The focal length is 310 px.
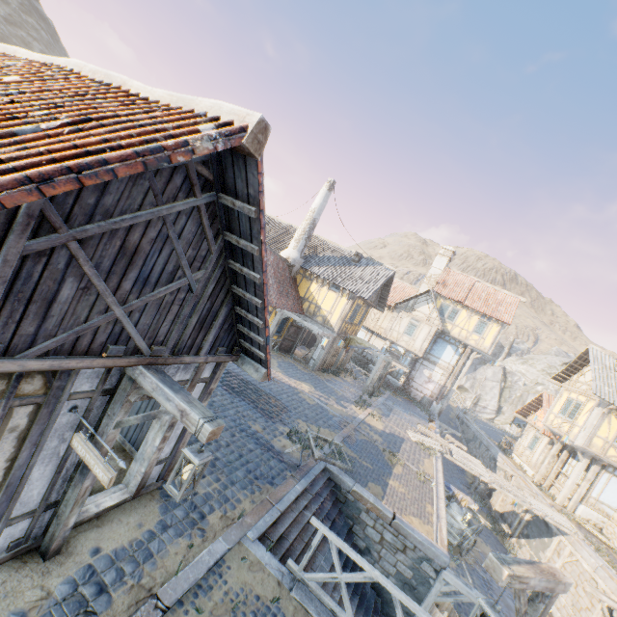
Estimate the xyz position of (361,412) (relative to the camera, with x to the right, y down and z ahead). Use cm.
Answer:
(296, 584, 1738)

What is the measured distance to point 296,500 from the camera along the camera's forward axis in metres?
7.97

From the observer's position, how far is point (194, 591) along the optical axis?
466cm

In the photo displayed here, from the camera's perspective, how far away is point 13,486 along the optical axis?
11.6ft

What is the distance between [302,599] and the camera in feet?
17.6

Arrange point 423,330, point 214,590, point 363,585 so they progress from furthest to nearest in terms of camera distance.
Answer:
point 423,330
point 363,585
point 214,590

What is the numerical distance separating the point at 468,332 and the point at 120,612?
28.8 m

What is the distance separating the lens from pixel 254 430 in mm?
9859

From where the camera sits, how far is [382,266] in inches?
896

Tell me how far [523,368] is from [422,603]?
6068cm

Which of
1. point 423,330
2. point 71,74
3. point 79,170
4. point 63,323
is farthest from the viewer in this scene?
point 423,330

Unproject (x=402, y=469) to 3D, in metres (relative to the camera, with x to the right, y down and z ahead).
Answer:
(3.90, 6.69, 12.79)

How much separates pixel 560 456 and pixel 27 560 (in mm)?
27984

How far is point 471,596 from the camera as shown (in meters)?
8.22

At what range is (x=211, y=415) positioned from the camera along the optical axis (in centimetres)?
362

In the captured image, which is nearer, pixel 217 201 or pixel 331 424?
pixel 217 201

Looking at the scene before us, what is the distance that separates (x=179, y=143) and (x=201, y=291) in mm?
2202

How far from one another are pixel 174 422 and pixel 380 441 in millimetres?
11585

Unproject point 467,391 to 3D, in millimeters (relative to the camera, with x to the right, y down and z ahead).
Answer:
(30057, 15805, 58469)

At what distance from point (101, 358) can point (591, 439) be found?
24804 millimetres

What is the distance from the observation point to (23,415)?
329cm

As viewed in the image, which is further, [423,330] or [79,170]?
[423,330]

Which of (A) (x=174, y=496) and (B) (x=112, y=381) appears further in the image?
(B) (x=112, y=381)
